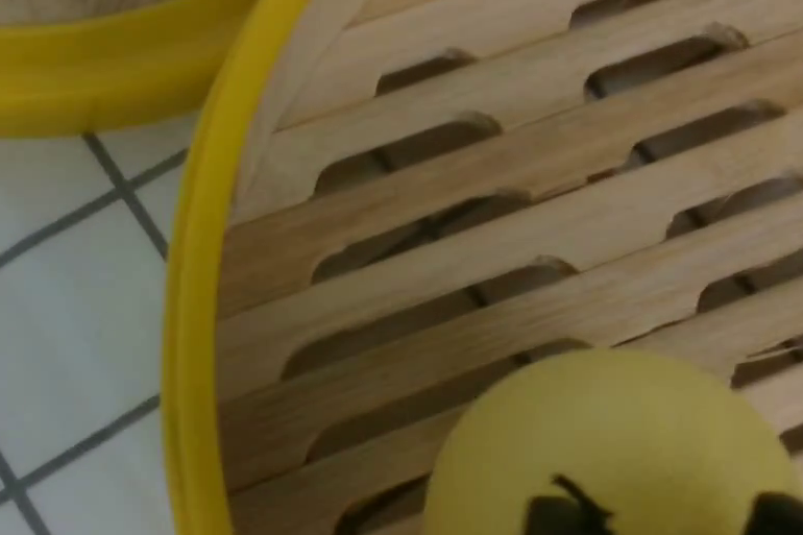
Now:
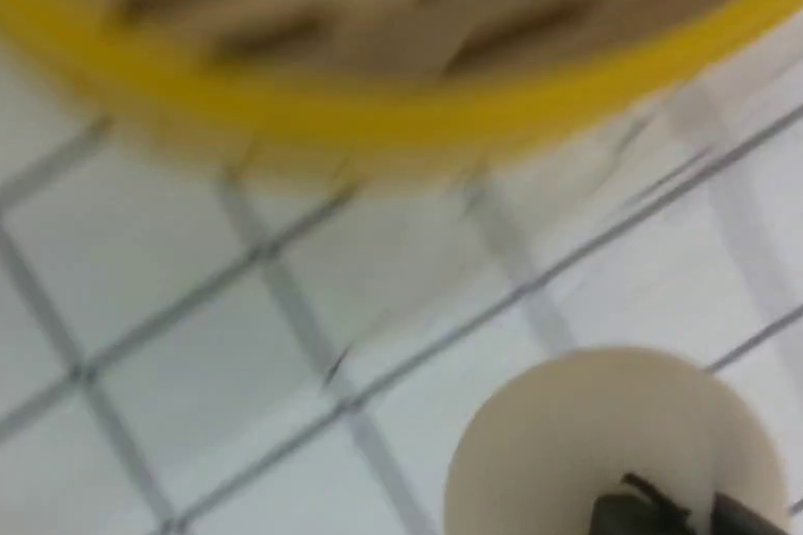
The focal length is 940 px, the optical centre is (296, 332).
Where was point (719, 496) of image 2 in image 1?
on the gripper
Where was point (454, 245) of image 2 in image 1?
out of view
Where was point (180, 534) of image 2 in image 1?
out of view
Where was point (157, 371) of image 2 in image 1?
out of view
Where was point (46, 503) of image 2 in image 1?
out of view
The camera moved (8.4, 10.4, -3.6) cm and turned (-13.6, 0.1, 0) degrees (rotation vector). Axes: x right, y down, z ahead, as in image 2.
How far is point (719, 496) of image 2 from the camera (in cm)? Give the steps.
In image 1: it moves with the camera, so can't triangulate
Estimated depth ≈ 11.5 cm
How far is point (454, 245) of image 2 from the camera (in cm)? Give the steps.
In image 1: out of view, so can't triangulate
Estimated depth ≈ 22.8 cm
